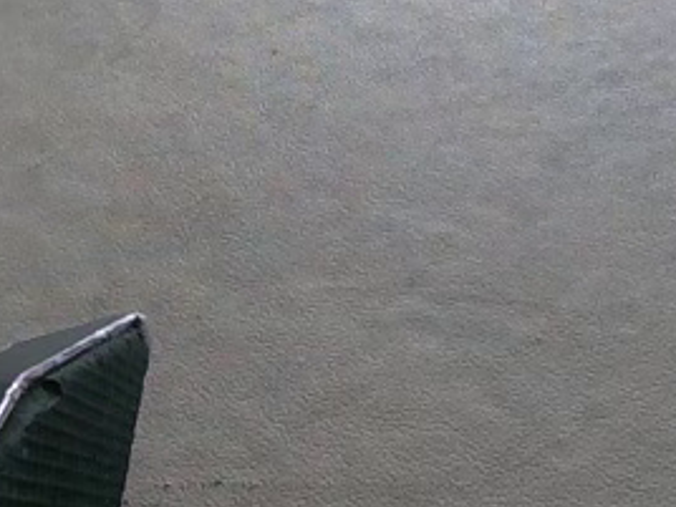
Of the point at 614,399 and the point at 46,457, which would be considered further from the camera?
the point at 614,399

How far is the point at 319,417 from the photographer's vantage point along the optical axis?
0.103m

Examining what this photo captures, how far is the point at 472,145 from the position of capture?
0.128m

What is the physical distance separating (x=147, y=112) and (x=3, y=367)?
6.2 centimetres

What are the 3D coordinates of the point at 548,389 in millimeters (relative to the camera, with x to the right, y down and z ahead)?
(22, 14, 105)

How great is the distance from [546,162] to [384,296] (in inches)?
1.17

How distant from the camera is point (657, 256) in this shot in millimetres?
112

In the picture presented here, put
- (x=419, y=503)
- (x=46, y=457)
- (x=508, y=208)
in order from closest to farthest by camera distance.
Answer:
(x=46, y=457) < (x=419, y=503) < (x=508, y=208)

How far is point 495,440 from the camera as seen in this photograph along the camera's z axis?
102mm

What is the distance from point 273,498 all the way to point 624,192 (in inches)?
2.21

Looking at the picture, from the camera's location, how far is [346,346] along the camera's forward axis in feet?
0.363

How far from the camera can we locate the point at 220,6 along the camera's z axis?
15.2cm

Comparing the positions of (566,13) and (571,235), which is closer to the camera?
(571,235)

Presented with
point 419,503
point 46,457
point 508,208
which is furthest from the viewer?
point 508,208

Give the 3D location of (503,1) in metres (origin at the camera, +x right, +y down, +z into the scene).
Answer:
(0.025, -0.038, 0.147)

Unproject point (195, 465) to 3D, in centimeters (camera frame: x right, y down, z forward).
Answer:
(-1.4, 2.2, 10.3)

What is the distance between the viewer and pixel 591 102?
130mm

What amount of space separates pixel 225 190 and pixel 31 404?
0.180 feet

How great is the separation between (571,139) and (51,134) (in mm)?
69

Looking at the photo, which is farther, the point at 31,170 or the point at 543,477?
the point at 31,170

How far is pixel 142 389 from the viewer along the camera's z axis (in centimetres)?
10.7

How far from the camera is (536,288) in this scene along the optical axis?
113 mm
